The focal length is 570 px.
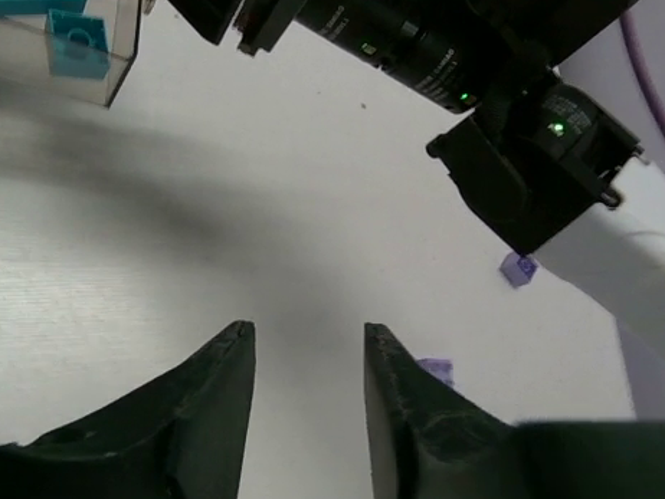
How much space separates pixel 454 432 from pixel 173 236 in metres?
0.407

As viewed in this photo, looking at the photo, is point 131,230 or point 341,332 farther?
point 341,332

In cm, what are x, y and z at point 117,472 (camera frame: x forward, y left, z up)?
(5.7, 2.2, -2.3)

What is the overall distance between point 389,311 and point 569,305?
0.299 metres

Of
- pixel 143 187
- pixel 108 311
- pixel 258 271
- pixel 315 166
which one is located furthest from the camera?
pixel 315 166

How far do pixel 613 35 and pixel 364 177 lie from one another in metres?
0.537

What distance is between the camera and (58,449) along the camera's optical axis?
6.5 centimetres

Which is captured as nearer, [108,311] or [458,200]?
[108,311]

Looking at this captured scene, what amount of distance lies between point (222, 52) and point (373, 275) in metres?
0.255

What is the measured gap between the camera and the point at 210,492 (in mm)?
100

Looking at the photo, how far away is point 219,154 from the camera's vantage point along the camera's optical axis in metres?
0.499

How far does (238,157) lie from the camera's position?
0.509m

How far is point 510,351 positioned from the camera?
2.096ft

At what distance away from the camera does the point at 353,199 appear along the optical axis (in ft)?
1.873

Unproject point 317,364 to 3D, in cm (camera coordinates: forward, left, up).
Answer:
(49.7, 1.3, -10.2)

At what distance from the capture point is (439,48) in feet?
0.904

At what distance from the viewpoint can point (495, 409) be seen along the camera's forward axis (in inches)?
23.73
